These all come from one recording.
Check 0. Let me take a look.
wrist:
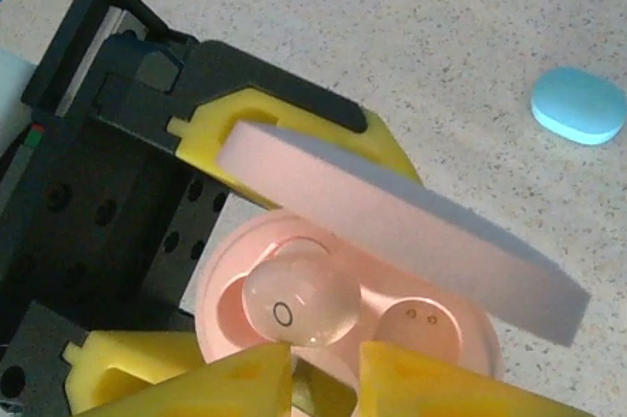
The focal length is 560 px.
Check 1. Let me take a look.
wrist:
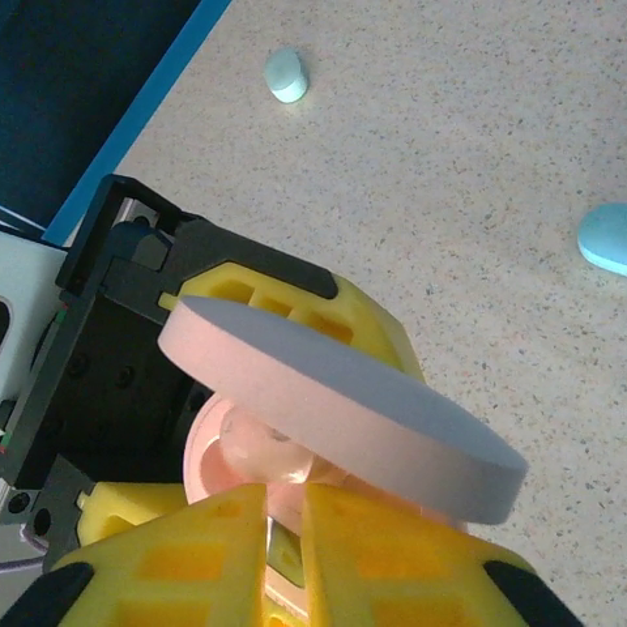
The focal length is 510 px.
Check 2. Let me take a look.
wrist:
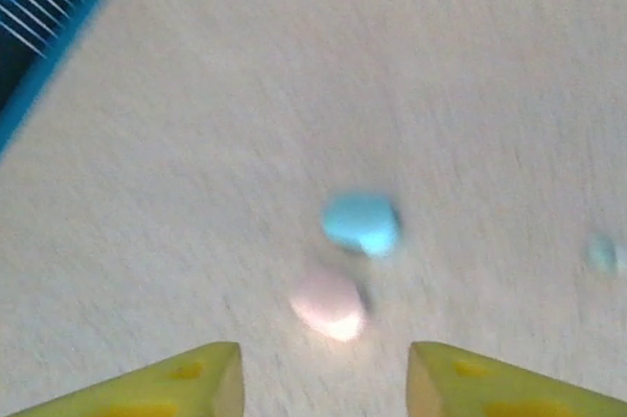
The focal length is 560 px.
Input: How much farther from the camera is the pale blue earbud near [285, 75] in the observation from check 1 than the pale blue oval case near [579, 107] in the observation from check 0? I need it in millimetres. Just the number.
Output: 170
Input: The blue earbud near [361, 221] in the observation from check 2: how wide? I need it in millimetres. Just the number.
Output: 60
